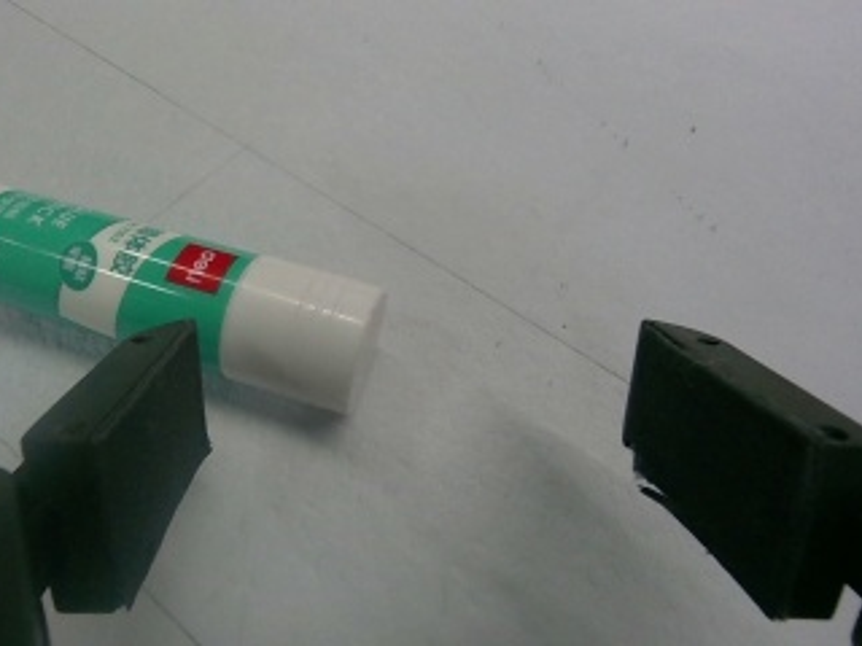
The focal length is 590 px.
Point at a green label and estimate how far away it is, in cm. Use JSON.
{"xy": [87, 267], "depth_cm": 11.1}
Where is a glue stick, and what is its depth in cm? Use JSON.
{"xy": [47, 257], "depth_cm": 11.3}
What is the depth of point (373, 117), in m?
0.17
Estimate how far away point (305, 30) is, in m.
0.19
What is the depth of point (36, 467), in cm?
6.1
